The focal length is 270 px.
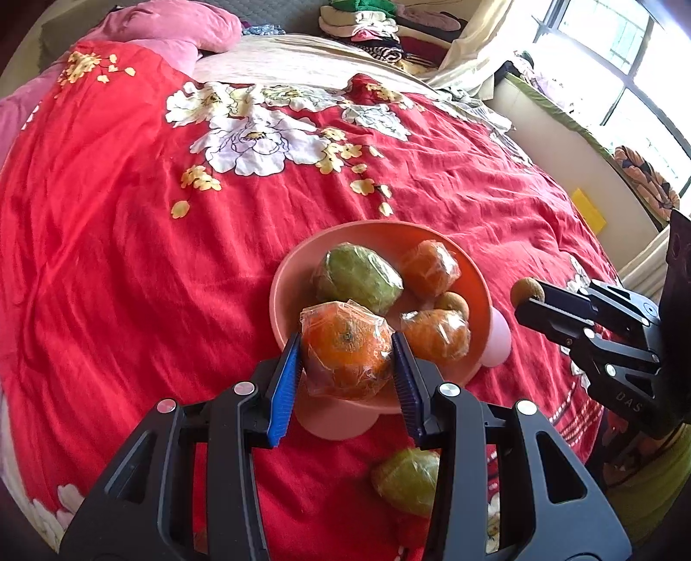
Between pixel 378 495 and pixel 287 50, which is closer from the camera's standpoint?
pixel 378 495

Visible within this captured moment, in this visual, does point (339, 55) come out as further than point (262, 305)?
Yes

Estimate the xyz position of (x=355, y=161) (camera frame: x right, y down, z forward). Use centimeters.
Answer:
(1.0, -11.7, 25.4)

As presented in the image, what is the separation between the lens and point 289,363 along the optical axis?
0.314ft

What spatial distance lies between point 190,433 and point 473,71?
184.4cm

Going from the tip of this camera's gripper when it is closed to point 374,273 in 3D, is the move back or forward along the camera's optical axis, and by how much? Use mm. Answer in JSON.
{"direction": "forward", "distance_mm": 28}

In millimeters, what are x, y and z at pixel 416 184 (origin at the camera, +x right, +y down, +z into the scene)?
(75, -98, 263)

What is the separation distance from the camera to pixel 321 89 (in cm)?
42.6

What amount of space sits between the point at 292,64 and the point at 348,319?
30.52 inches

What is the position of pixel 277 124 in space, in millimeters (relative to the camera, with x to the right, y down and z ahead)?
(-80, -179, 272)

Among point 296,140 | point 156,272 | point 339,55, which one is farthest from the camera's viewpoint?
point 339,55

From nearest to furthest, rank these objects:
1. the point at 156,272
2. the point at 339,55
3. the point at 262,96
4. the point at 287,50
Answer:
1. the point at 156,272
2. the point at 262,96
3. the point at 287,50
4. the point at 339,55

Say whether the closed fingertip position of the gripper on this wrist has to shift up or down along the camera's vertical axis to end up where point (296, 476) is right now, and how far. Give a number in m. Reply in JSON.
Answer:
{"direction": "down", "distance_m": 0.070}

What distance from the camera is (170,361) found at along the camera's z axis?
0.123 m

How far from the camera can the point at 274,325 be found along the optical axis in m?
0.142

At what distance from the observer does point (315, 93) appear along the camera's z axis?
15.46 inches

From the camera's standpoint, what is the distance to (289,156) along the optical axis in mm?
238

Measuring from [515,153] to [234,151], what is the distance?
1.792ft

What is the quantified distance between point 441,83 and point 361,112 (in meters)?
1.394

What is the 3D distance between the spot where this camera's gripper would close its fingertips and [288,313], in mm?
42

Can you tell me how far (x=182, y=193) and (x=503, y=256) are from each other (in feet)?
0.978

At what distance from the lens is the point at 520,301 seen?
0.133 m

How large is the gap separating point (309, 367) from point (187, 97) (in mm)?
414

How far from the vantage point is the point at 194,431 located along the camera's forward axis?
6.1 cm

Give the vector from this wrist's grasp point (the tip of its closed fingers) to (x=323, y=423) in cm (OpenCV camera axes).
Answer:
(-1.1, 4.1, -0.9)

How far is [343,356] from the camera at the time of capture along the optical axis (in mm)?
100
